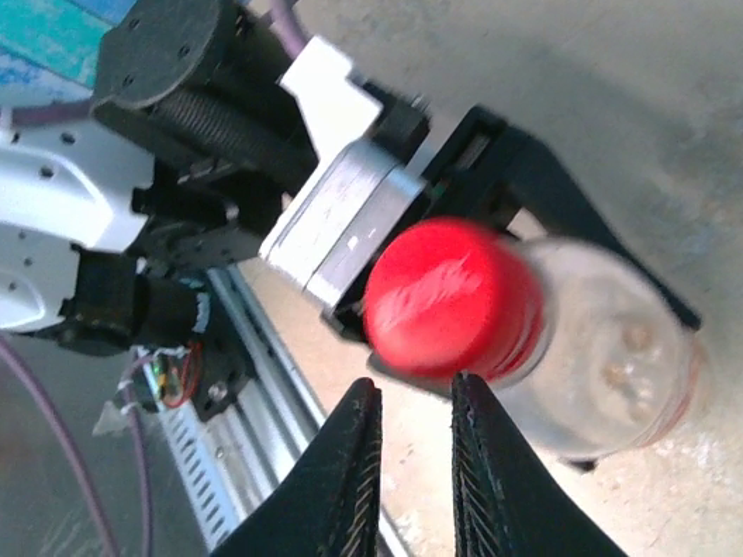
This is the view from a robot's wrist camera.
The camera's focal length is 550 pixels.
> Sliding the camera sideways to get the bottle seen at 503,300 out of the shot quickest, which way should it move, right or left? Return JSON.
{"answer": "left"}
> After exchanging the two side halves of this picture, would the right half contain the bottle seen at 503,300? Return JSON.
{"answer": "no"}
